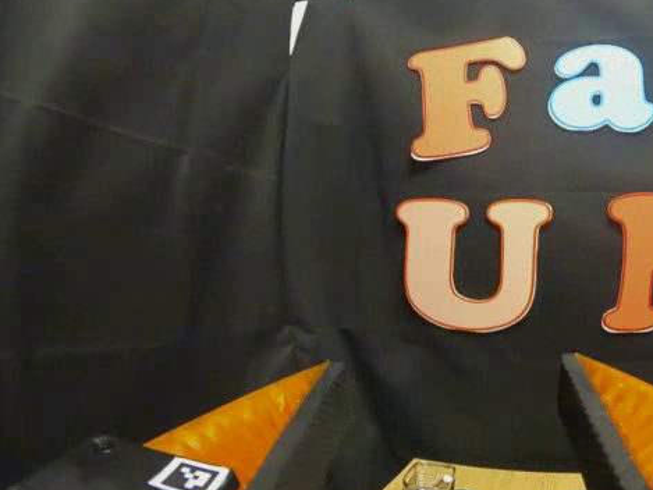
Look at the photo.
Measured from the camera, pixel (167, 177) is 772 mm away.
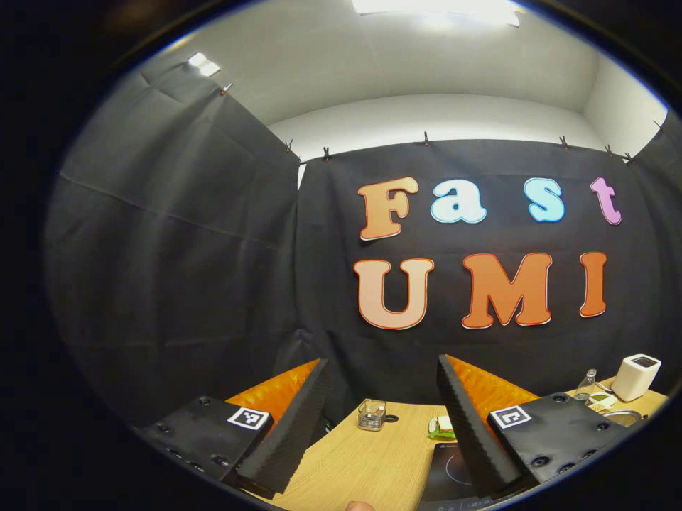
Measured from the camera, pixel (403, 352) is 809 mm away.
